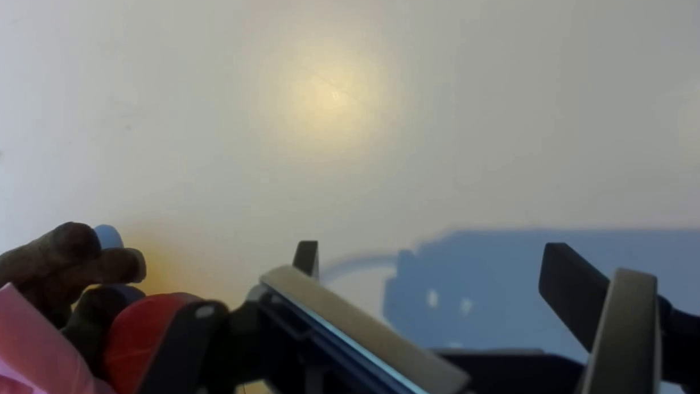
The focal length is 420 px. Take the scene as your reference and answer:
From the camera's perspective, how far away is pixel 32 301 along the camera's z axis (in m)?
0.321

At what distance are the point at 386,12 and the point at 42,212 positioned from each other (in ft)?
1.044

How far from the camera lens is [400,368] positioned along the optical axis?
78mm

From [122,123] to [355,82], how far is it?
0.185 meters

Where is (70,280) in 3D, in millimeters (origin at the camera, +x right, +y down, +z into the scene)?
(-214, 64, 321)

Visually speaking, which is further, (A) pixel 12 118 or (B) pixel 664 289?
(A) pixel 12 118

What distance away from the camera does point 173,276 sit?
0.335 meters

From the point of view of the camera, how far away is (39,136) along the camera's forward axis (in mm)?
340

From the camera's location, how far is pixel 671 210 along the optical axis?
0.877 ft

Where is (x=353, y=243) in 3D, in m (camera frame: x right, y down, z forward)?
(0.002, 0.034, 0.306)

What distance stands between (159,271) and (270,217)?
0.349ft

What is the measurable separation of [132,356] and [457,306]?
226 mm

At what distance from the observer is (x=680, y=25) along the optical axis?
0.253m

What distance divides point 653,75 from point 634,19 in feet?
0.119

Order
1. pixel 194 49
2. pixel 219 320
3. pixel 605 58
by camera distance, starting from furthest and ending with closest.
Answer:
pixel 194 49 → pixel 605 58 → pixel 219 320

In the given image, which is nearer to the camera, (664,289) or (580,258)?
(580,258)

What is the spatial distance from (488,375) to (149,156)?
30.9 cm

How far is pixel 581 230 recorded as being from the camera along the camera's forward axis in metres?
0.278

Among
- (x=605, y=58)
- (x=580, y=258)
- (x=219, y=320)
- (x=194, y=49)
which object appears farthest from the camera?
(x=194, y=49)

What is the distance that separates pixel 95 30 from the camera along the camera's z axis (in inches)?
12.58

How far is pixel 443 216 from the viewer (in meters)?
0.292

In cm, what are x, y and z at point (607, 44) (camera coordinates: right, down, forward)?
(16.1, -9.6, 26.1)

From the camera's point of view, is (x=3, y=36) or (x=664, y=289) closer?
(x=664, y=289)
